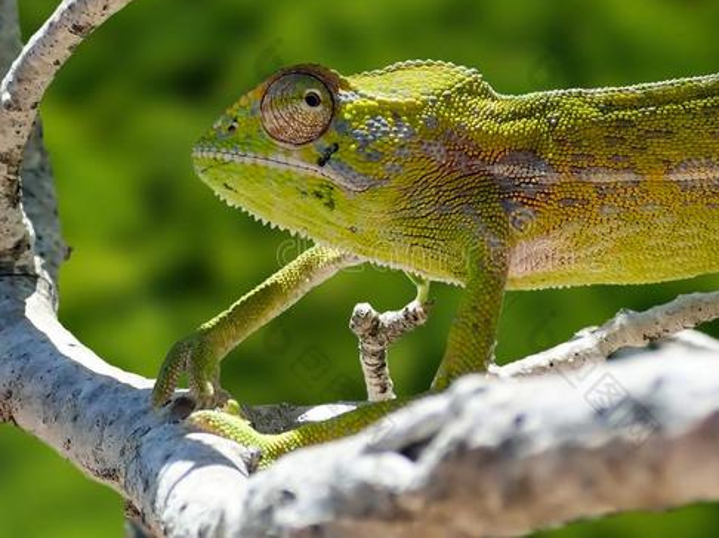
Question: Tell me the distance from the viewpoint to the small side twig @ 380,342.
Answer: 28 cm

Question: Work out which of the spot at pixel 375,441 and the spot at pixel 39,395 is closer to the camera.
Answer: the spot at pixel 375,441

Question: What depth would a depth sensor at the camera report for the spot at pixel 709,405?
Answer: 16 cm

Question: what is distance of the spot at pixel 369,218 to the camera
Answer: 26 cm

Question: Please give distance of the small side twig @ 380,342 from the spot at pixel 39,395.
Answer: 5 cm

